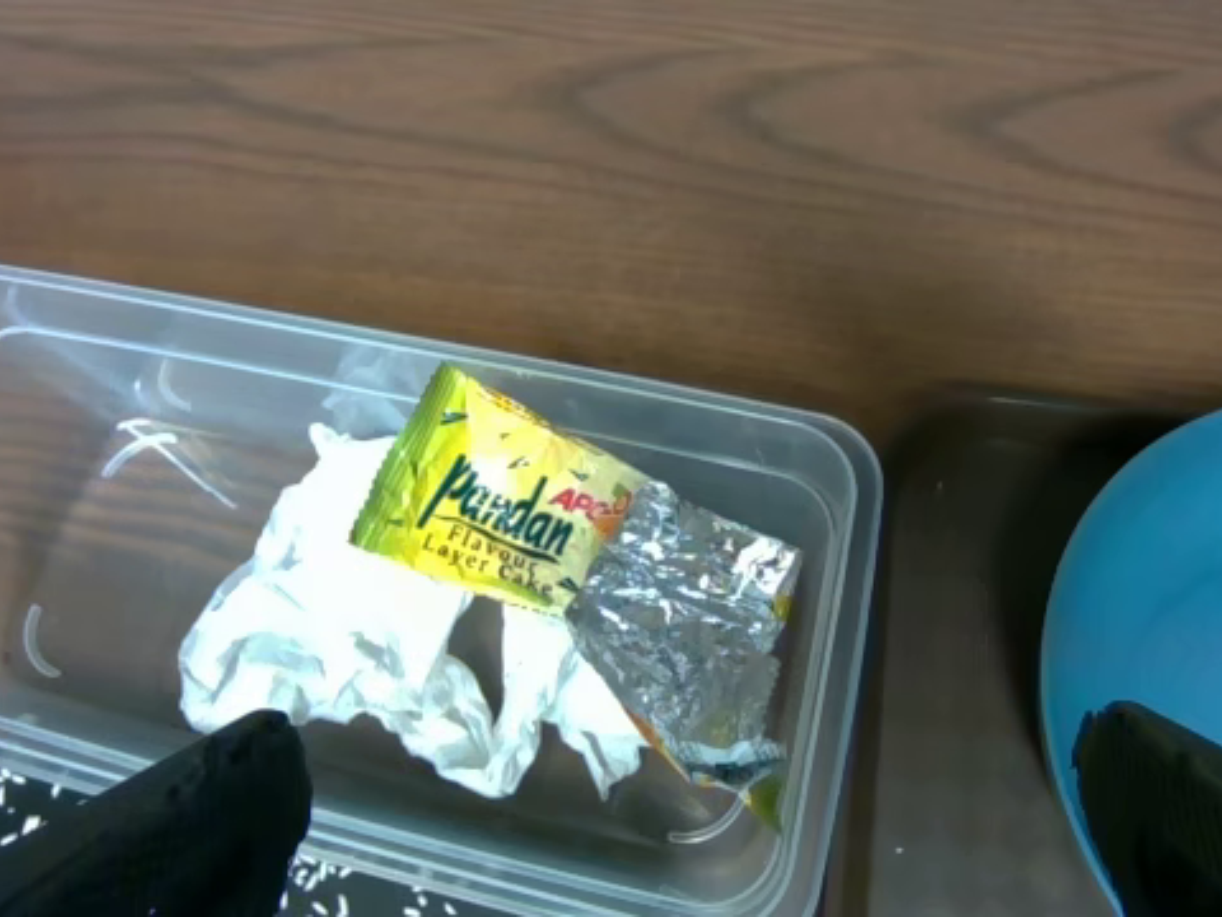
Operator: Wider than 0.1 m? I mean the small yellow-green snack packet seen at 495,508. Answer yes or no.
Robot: no
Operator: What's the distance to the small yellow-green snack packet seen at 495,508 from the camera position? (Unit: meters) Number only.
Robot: 0.241
